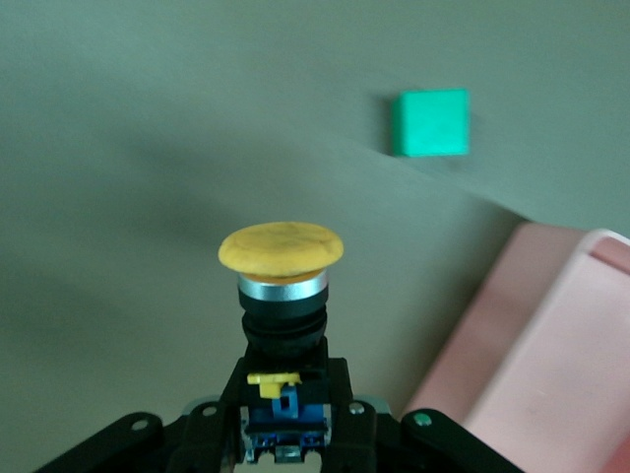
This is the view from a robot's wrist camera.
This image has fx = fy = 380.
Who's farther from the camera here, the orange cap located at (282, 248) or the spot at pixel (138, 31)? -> The spot at pixel (138, 31)
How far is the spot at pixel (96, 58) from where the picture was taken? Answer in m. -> ~0.327 metres
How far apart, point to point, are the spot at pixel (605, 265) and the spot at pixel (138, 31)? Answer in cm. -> ~47.9 centimetres
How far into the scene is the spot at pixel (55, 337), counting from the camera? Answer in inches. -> ~15.0 inches
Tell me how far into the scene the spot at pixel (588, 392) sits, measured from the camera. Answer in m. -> ~0.394 metres
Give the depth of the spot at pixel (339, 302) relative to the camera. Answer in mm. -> ~373 millimetres
